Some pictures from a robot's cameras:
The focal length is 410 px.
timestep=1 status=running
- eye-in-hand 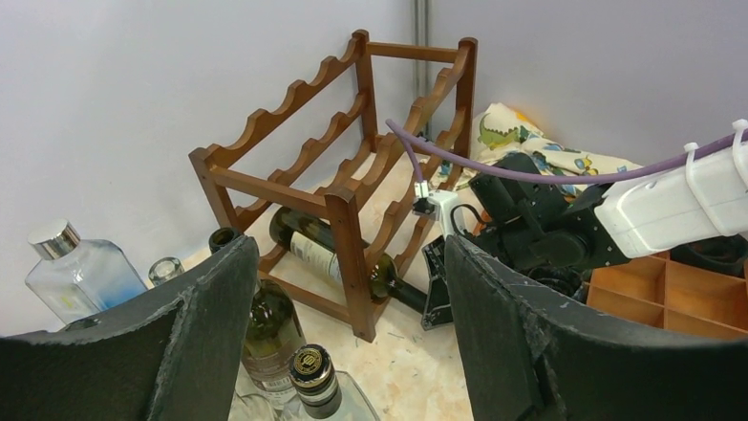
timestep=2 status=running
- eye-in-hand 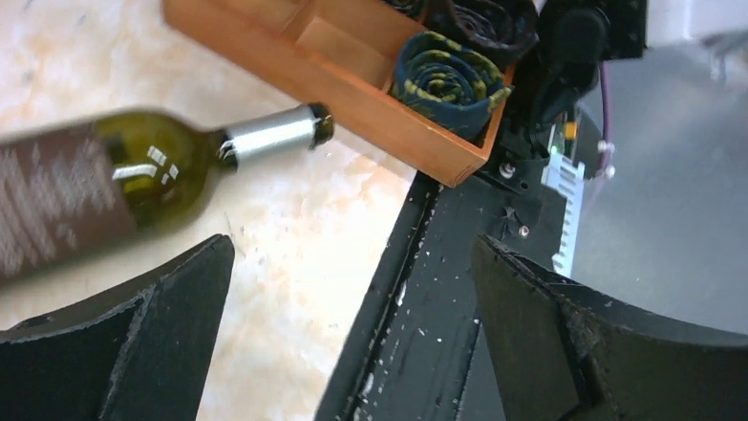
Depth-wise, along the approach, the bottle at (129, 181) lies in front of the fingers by 0.05 m.
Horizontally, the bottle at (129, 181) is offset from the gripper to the left.
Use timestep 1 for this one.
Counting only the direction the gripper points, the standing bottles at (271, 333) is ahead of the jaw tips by 0.07 m.
